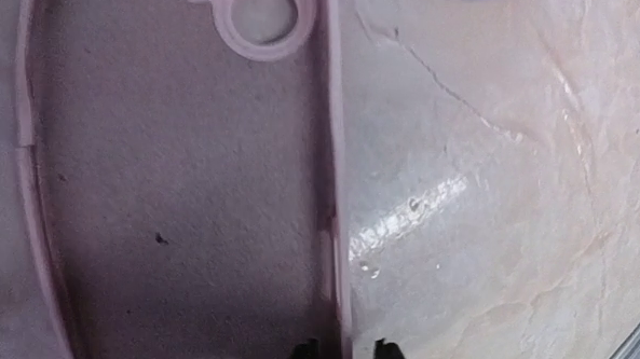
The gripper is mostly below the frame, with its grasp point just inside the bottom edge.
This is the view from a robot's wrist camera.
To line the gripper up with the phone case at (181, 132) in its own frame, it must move 5.8 cm up.
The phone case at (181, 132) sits 8.5 cm from the camera.
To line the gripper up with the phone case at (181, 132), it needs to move 3.9 cm left.
